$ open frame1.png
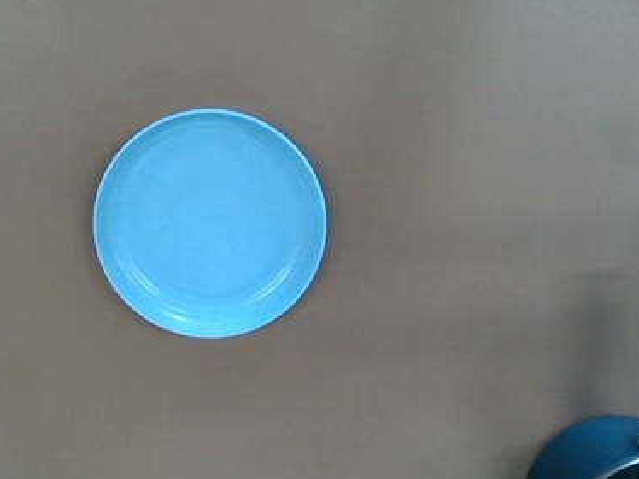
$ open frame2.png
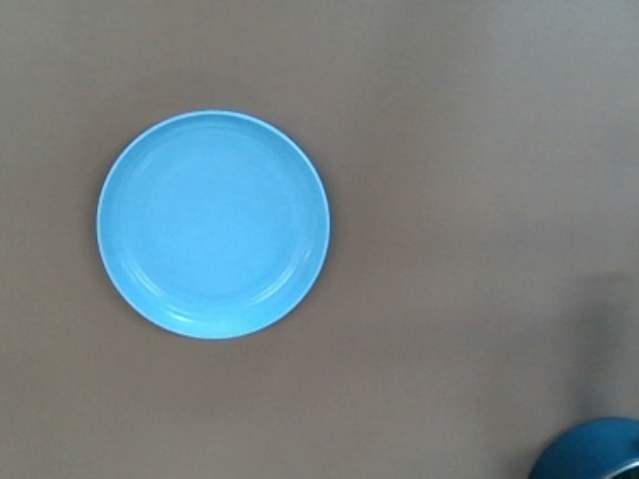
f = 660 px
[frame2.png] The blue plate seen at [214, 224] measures 20 centimeters across.
